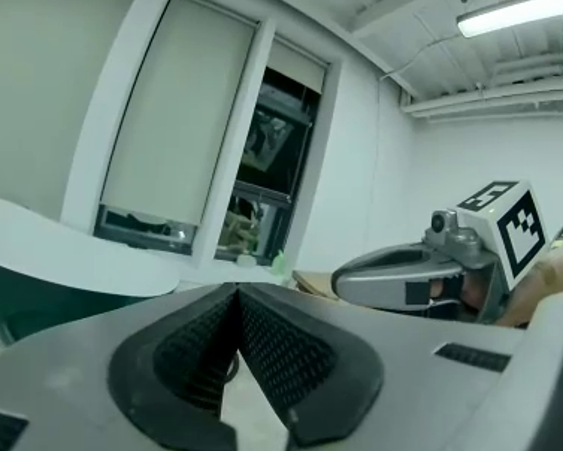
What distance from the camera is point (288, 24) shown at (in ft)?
4.88

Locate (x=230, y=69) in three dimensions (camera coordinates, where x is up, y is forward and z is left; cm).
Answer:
(125.9, 151.8, 37.0)

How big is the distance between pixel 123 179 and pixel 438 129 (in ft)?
11.14

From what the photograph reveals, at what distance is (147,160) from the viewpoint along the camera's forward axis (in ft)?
4.57

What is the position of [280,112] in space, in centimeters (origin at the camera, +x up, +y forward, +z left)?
(102.1, 191.3, -1.7)

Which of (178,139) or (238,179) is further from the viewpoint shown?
(238,179)

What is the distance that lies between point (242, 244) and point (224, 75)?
4.957 feet

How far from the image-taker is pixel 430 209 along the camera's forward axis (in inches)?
99.17

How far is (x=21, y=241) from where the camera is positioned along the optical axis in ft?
2.56

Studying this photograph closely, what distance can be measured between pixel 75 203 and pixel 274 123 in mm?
1753

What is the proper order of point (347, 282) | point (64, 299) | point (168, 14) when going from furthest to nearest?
point (168, 14) → point (64, 299) → point (347, 282)

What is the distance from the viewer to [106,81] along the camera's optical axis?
3.162 feet

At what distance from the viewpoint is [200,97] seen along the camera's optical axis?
1.47m

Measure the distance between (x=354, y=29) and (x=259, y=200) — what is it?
180.9cm

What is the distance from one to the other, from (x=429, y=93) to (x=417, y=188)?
3.942 feet

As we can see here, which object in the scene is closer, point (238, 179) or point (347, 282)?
point (347, 282)

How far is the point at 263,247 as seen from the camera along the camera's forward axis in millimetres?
2272

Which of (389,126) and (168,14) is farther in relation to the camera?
(389,126)

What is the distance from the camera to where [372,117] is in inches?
86.75

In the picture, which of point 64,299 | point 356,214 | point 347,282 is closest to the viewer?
point 347,282

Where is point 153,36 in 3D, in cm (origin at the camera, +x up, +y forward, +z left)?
(140.2, 112.9, 91.7)

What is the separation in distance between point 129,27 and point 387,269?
1.86 metres

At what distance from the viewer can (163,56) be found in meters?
1.22
